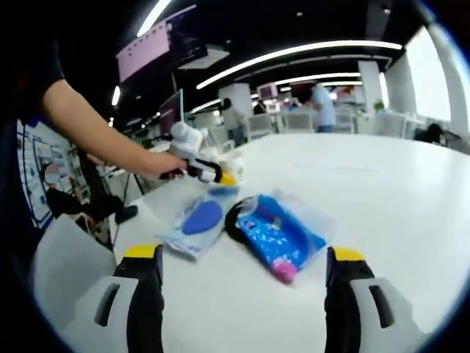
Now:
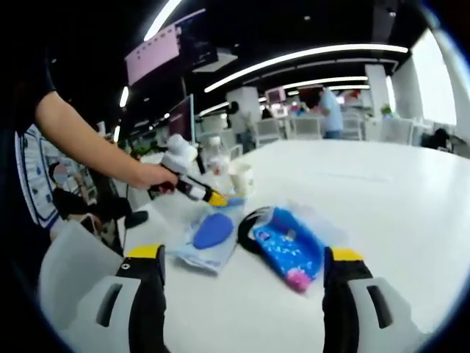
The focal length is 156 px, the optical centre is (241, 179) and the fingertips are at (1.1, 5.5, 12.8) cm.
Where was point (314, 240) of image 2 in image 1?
[301, 229]
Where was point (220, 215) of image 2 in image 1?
[213, 202]
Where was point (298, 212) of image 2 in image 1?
[284, 199]
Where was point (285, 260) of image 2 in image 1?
[270, 249]
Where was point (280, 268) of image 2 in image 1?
[265, 257]
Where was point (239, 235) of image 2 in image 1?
[225, 223]
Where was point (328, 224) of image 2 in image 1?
[316, 213]
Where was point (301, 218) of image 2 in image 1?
[287, 205]
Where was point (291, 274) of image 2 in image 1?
[277, 264]
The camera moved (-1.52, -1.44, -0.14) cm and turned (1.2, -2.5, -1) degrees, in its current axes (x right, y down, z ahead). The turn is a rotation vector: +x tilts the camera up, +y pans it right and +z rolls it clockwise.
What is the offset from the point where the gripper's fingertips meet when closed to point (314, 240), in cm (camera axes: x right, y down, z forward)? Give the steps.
Match in image 1: (301, 229)
Lens distortion: too large to triangulate
Estimated depth ≈ 18.9 cm
Right of the camera ≈ 10.2 cm
Down from the camera ≈ 8.6 cm
Offset = (right, down, depth) − fingertips = (10.2, 8.6, 18.9) − (1.1, 5.5, 12.8) = (9.1, 3.1, 6.1) cm
Is that point where the fingertips would close? no
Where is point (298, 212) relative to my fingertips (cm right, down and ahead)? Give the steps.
Match in image 1: (284, 199)
Lens distortion: small
Without the rotation = (284, 199) rotated by (-1.2, 2.5, 1) degrees = (291, 203)
Shift in y = 203 − 212 = -9 px, too small to triangulate
Estimated depth ≈ 21.8 cm
Right of the camera ≈ 8.4 cm
Down from the camera ≈ 4.9 cm
Offset = (right, down, depth) − fingertips = (8.4, 4.9, 21.8) − (1.1, 5.5, 12.8) = (7.3, -0.6, 9.0) cm
Is that point where the fingertips would close? no
